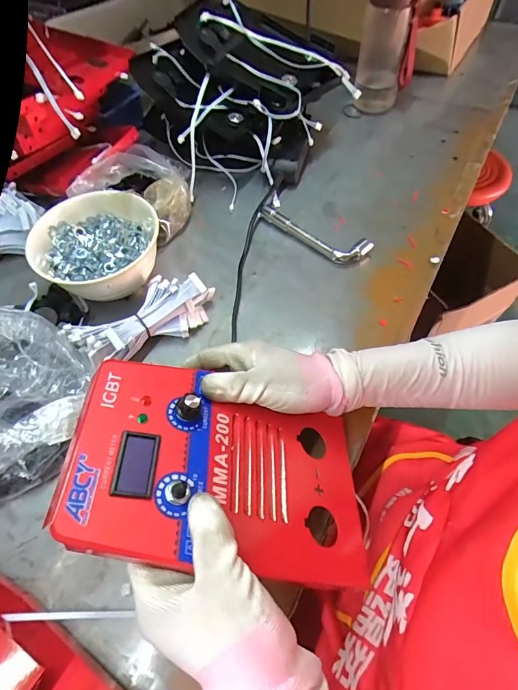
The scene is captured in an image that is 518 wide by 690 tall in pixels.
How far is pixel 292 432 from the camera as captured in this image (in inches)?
13.29

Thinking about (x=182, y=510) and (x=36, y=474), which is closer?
(x=182, y=510)

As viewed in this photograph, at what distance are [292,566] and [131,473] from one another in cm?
12.7

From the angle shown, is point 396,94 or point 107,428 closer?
point 107,428

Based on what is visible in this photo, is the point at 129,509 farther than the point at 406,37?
No

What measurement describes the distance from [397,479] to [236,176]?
50.8cm

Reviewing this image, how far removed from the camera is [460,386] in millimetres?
338

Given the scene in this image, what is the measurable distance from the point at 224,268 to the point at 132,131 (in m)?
0.285

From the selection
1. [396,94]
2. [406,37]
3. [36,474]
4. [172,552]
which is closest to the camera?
[172,552]

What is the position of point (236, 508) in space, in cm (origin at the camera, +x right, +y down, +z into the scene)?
(-1.5, 11.2, 26.5)

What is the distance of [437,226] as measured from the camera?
532 mm

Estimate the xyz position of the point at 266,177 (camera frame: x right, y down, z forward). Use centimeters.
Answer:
(1.1, -26.0, 60.0)

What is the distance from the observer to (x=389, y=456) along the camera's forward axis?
517 millimetres

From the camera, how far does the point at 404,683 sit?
0.232 meters

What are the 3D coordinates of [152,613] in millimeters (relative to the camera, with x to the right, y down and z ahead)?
(-60, 151, 217)

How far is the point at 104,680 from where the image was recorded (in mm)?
294

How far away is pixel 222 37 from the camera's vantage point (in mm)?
581

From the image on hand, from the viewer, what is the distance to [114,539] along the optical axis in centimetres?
22.2

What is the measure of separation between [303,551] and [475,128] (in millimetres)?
733

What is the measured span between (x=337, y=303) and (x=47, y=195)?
478 millimetres

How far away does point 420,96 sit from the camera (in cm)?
72.5

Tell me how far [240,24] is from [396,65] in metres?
0.288

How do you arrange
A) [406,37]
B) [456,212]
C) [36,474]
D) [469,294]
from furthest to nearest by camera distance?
[469,294] > [406,37] > [456,212] > [36,474]
